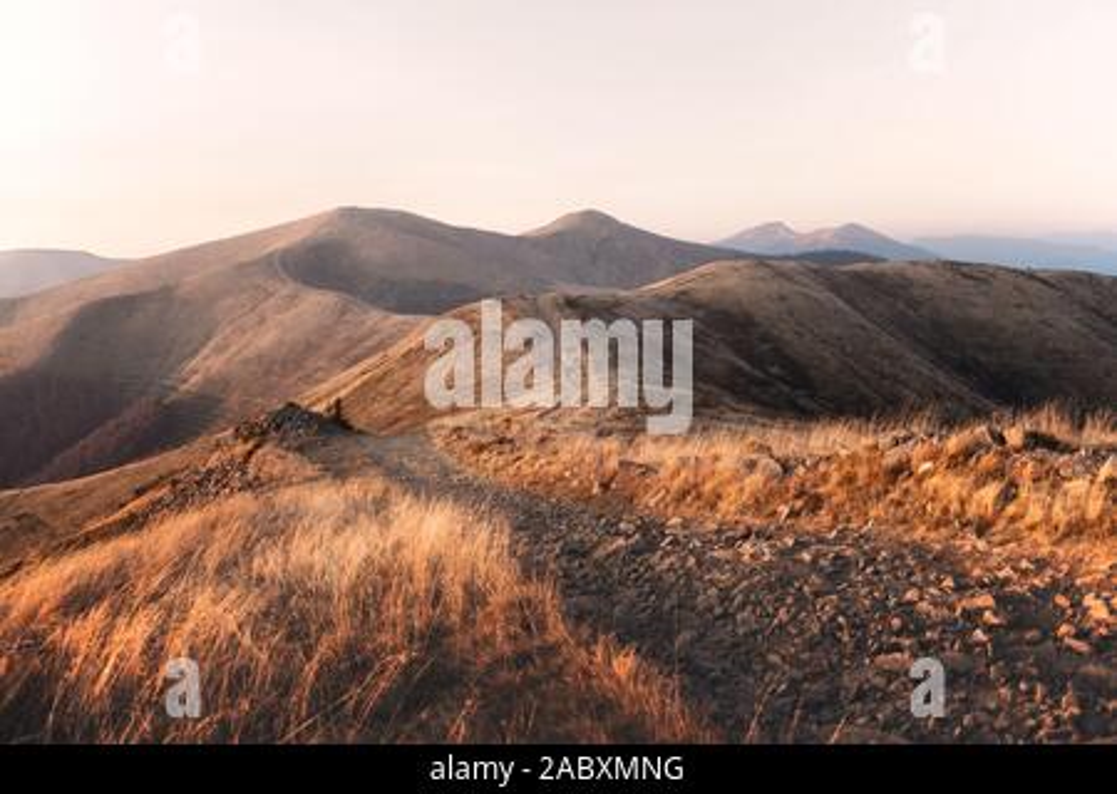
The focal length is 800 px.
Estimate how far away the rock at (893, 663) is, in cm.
520.3
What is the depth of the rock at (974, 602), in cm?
589.1
